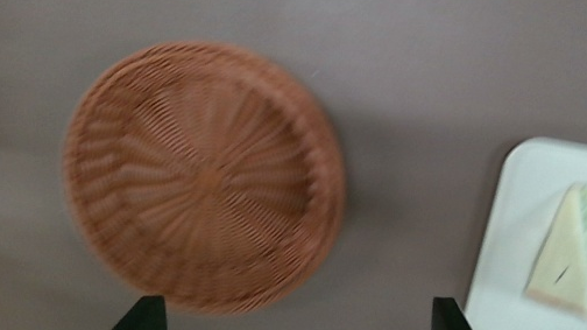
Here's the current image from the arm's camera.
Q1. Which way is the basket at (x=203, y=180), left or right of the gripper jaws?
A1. left

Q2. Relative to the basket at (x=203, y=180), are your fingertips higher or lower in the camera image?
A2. lower

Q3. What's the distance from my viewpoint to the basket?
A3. 51.2 cm

